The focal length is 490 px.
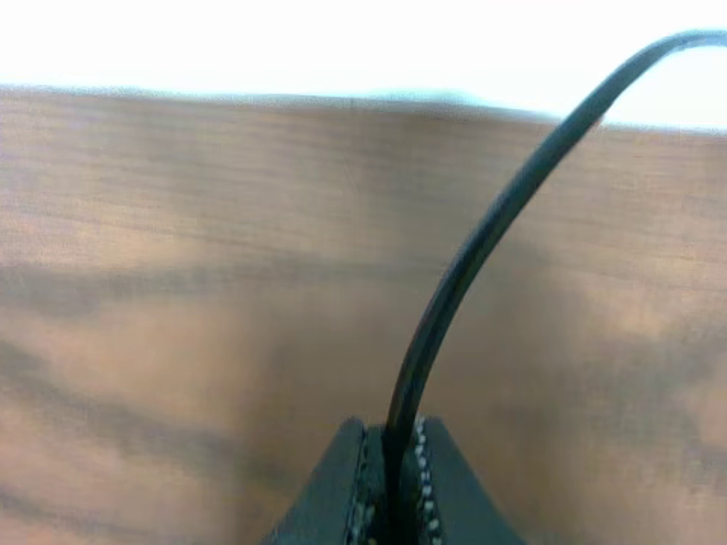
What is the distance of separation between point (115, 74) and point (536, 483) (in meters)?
0.20

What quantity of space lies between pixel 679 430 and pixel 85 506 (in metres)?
0.16

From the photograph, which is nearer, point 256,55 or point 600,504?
point 600,504

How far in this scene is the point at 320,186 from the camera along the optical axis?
16.5 cm

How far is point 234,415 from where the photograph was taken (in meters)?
0.14

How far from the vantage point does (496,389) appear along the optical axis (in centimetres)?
13.4

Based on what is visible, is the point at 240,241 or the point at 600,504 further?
the point at 240,241

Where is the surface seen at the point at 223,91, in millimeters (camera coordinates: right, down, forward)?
(-51, -67, 185)

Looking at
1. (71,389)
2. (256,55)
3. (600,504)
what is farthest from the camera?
(256,55)

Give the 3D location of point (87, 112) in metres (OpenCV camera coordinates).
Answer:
(-0.101, -0.059, 0.185)

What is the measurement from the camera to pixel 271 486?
0.13 m

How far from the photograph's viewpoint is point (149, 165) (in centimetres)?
17.4

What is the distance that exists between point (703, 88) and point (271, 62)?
0.15 m

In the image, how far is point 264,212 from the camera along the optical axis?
0.16 metres

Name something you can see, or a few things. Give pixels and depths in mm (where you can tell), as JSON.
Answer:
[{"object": "long black cable", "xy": [512, 197]}, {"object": "wooden table", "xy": [88, 303], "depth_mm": 154}]

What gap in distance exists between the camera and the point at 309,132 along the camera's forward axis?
17.4 centimetres

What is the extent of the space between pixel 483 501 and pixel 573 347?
0.09 meters

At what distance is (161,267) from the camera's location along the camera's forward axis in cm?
15.7
